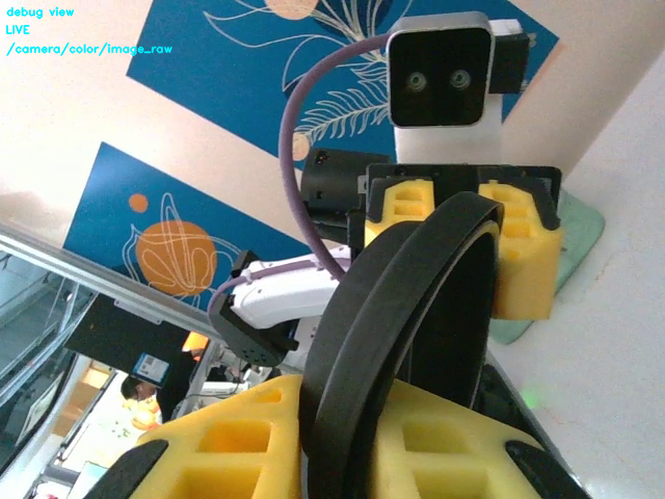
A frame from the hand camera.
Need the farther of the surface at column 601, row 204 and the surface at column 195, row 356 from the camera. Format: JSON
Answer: {"estimate": "surface at column 195, row 356"}
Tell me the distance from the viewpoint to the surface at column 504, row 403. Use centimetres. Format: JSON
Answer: {"estimate_cm": 57.0}
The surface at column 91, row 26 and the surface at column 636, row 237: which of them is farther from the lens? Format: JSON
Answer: {"estimate": "surface at column 91, row 26"}
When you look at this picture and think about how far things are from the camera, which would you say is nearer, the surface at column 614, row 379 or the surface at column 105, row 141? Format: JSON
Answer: {"estimate": "surface at column 614, row 379"}
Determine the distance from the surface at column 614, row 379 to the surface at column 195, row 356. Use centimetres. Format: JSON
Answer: {"estimate_cm": 86.1}
